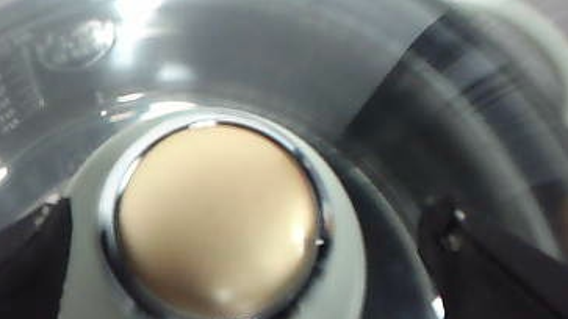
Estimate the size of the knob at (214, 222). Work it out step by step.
Actual size ≈ 4.0 cm
Endpoints: (127, 183), (312, 267)
Size in pixels = √((312 − 127)² + (267 − 183)²) = 203 px
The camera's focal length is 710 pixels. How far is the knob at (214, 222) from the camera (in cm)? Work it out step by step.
Distance = focal length × actual size ÷ size in pixels = 710 × 4.0 ÷ 203 = 14.0 cm
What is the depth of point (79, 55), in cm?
24.5
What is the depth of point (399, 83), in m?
0.25
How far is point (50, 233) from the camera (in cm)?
11.8
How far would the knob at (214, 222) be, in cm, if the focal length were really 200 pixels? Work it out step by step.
Distance = focal length × actual size ÷ size in pixels = 200 × 4.0 ÷ 203 = 3.9 cm
